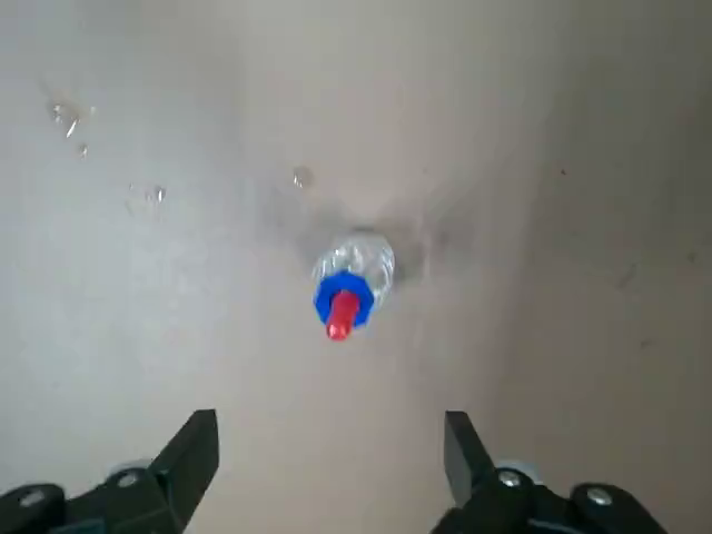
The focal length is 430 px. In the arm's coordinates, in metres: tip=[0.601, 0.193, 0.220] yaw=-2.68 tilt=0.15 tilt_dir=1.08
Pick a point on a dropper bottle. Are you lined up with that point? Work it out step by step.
Dropper bottle: pixel (350, 283)
Spot straight below the gripper: (364, 324)
Error right in the picture ≈ -0.008 m
Error up in the picture ≈ 0.026 m
Picture right, in the arm's axes = (cos(yaw), sin(yaw)) = (cos(-2.68), sin(-2.68)) = (-0.895, -0.445)
Picture up, in the arm's axes = (-sin(yaw), cos(yaw)) = (0.445, -0.895)
Move = error right · picture right + error up · picture up = -0.008 · (-0.895, -0.445) + 0.026 · (0.445, -0.895) = (0.019, -0.020) m
Target = tip + move = (0.601, 0.193) + (0.019, -0.020) = (0.620, 0.173) m
Length of the move = √(0.019² + (-0.020)²) = 0.028 m
Lined up (within 0.02 m)? 0.028 ≥ 0.02, so no
